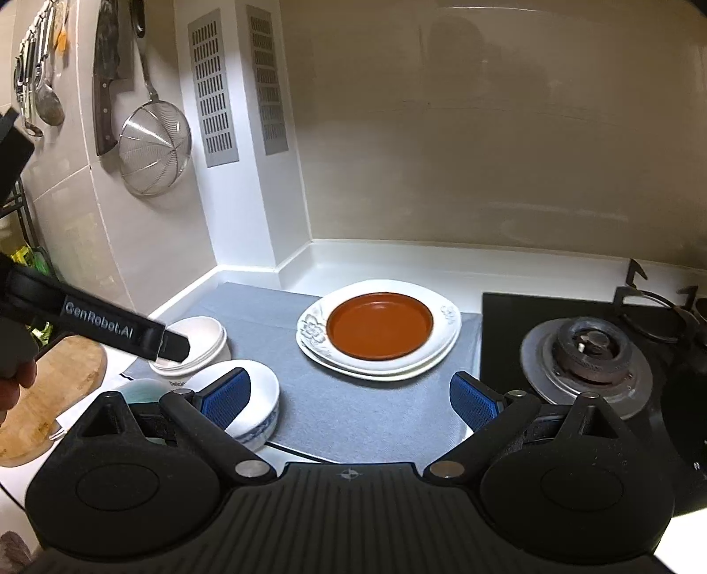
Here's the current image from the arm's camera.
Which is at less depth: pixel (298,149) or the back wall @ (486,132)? The back wall @ (486,132).
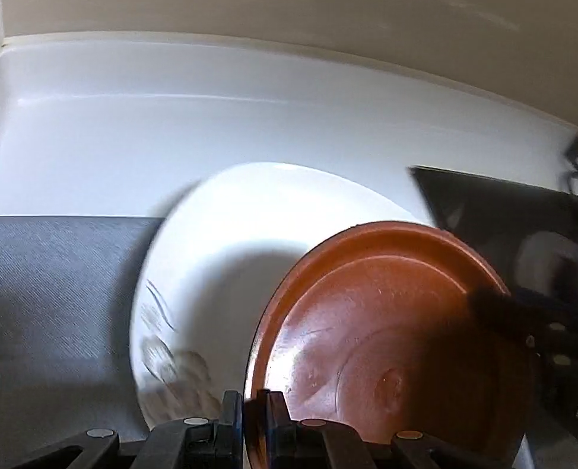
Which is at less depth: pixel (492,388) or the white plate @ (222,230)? Pixel (492,388).
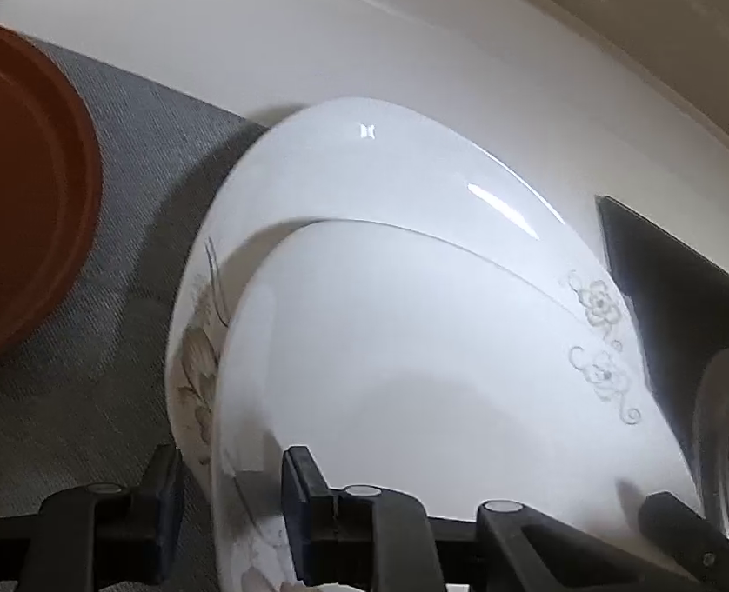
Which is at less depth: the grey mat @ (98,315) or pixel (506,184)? The grey mat @ (98,315).
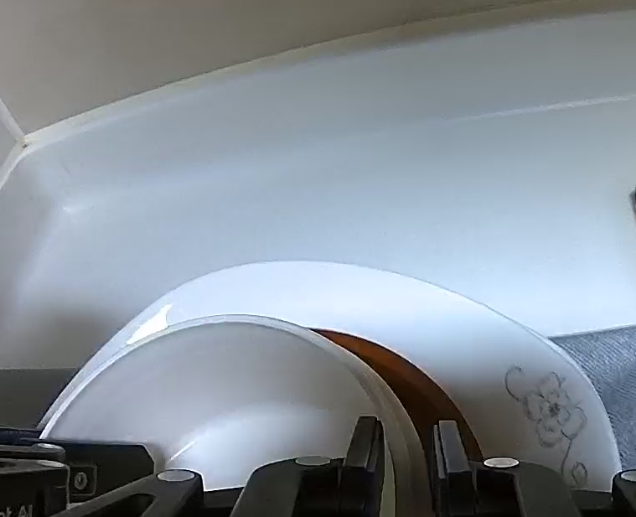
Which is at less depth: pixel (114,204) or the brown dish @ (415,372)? The brown dish @ (415,372).
